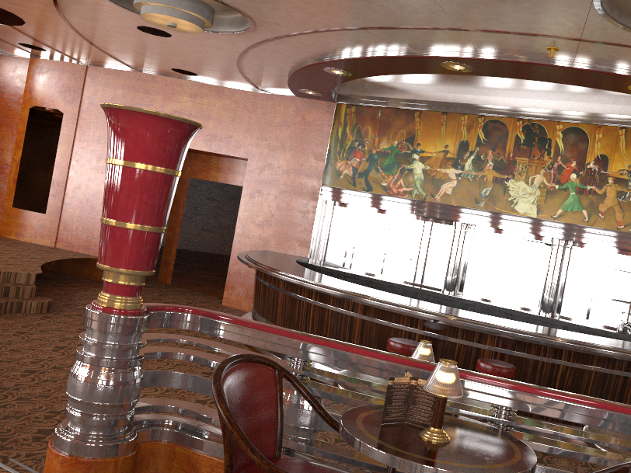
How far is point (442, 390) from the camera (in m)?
2.140
